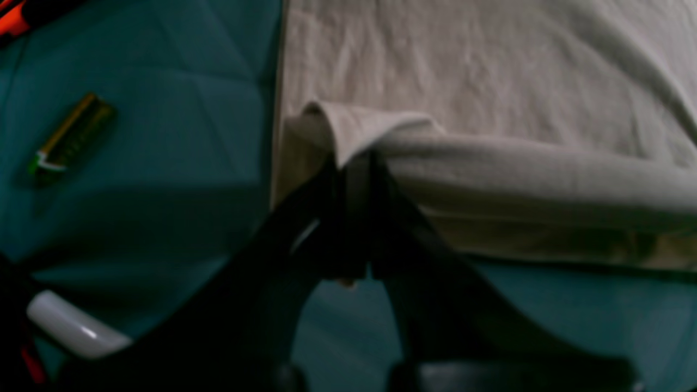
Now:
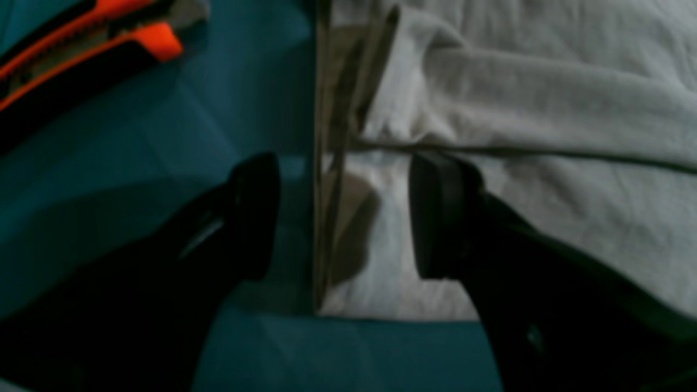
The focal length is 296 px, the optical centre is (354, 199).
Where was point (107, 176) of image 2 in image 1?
[125, 39]
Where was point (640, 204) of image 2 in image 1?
[557, 96]
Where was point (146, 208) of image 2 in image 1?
[151, 63]
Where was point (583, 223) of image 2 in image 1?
[507, 105]
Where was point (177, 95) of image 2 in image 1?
out of view
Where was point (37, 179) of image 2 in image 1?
[73, 38]
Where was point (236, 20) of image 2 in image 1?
out of view
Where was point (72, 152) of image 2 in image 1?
[102, 21]
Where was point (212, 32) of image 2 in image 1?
out of view
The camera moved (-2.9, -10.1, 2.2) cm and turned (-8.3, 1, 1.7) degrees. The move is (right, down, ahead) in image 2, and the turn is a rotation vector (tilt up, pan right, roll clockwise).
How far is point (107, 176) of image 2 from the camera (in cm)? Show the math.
Same point in image 1: (125, 39)
Lens distortion: small
With the camera's turn undone = (125, 39) rotated by (8.3, -1, -1.7) degrees = (88, -17)
Parallax in y = -17 - 176 = -193 px
Pixels from centre = -17 - 199 = -216 px
Depth = (focal length × move down - pixels from centre × move ahead) / parallax = (296 × (-10.1) - (-216) × 2.2) / (-193) = (-2989.6 - (-475.2)) / (-193) = -2514.4 / (-193) = 13.0 cm
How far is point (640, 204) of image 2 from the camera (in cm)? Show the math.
Same point in image 1: (557, 96)
Lens distortion: small
With the camera's turn undone = (557, 96) rotated by (8.3, -1, -1.7) degrees = (559, 40)
Parallax in y = 40 - 204 = -164 px
Pixels from centre = 40 - 199 = -159 px
Depth = (focal length × move down - pixels from centre × move ahead) / parallax = (296 × (-10.1) - (-159) × 2.2) / (-164) = (-2989.6 - (-349.8)) / (-164) = -2639.8 / (-164) = 16.1 cm
